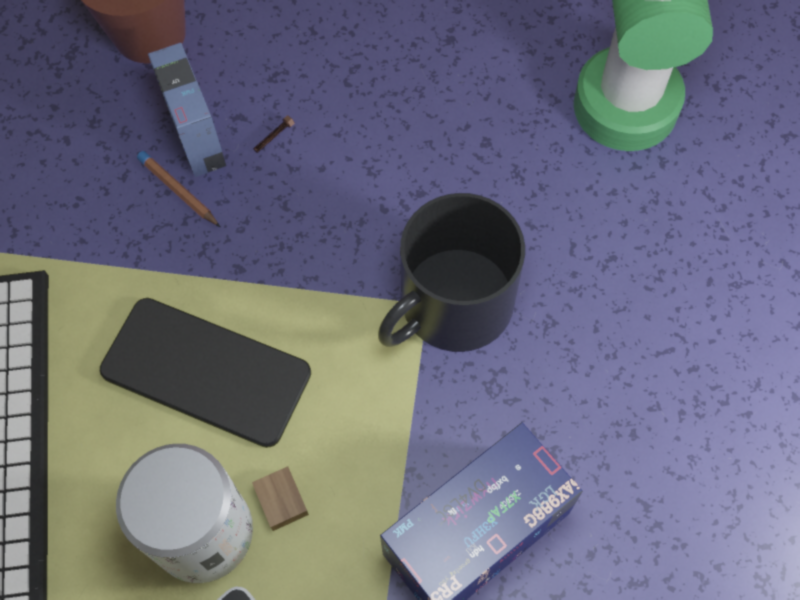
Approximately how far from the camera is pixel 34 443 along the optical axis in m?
0.798

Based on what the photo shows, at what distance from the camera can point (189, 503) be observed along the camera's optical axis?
68.1cm

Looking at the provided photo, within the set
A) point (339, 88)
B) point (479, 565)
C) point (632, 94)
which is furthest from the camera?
point (339, 88)

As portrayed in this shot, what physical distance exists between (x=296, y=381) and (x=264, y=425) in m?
0.042

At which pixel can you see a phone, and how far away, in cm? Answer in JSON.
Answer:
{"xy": [206, 372], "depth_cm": 82.5}

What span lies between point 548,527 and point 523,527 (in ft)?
0.169

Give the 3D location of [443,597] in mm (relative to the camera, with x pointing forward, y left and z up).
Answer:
(692, -28, -193)

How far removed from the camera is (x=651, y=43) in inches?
30.85

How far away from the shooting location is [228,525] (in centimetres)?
69.3

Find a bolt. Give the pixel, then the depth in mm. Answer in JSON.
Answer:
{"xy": [274, 133], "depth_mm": 913}

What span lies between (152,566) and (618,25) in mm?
521

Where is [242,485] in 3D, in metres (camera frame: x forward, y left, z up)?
(0.797, 0.118, -0.138)

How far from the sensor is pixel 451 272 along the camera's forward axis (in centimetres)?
86.1

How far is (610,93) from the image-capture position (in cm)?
88.0

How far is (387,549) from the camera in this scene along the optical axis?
72.4 centimetres

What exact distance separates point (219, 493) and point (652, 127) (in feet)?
1.519

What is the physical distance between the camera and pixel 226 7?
0.977 metres

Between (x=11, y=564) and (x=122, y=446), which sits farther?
(x=122, y=446)
